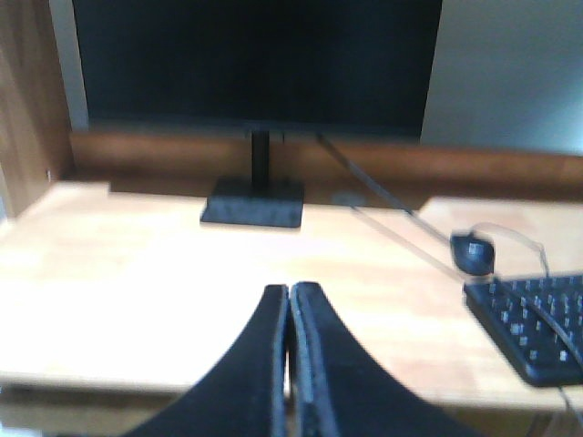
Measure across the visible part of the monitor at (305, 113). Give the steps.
Real size ≈ 53.0 cm
Edges: (88, 113), (423, 113)
Size in pixels = 423 - 88 = 335 px
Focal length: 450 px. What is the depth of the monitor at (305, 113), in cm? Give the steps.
Distance from the camera = focal length · real size / size in pixels = 450 · 53.0 / 335 = 71.2 cm
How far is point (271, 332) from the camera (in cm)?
8.9
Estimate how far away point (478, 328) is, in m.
0.565
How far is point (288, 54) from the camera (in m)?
0.681
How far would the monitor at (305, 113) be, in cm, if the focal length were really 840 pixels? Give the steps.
Distance from the camera = focal length · real size / size in pixels = 840 · 53.0 / 335 = 132.9 cm
